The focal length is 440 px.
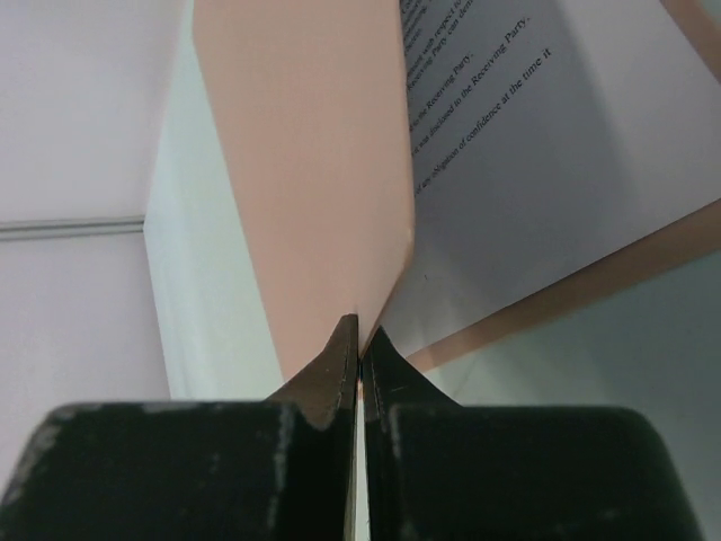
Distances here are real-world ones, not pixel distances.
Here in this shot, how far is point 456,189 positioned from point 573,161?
48 millimetres

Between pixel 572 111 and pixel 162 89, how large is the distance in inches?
22.61

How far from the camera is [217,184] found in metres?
0.444

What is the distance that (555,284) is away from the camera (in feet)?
0.458

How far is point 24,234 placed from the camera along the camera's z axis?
2.746 feet

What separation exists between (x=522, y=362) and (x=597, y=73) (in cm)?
9.1

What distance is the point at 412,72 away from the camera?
187 mm

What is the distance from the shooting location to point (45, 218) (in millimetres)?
809

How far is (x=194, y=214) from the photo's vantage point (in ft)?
1.797

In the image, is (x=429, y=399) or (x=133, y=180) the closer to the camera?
(x=429, y=399)

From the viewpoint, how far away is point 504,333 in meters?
0.158

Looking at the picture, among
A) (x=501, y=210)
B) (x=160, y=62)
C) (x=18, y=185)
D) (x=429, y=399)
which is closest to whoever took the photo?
(x=429, y=399)

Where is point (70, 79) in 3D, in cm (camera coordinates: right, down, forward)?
(-34.8, -21.5, 51.7)

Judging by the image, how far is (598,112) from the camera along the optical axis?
0.124 meters

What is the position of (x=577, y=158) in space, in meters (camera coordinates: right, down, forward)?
(0.061, -0.031, 0.130)

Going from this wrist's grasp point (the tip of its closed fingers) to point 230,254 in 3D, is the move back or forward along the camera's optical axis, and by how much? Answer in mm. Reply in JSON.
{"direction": "forward", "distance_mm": 285}

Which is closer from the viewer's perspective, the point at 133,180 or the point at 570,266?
the point at 570,266

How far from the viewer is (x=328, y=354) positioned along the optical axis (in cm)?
10.7

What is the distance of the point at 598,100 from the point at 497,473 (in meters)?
0.122

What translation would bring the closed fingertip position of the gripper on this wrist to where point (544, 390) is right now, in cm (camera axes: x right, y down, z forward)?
(5.8, 2.4, -0.5)

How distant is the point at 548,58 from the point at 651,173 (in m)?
0.048

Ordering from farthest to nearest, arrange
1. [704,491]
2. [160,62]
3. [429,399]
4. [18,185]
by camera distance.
1. [18,185]
2. [160,62]
3. [704,491]
4. [429,399]

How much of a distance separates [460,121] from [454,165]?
16 millimetres

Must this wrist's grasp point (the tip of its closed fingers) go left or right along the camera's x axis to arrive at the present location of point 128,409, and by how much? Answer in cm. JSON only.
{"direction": "left", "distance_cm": 1.8}

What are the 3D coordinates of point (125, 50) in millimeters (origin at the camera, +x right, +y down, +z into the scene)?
(-272, -239, 497)

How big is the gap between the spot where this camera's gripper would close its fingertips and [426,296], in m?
0.049

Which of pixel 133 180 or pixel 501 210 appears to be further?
pixel 133 180
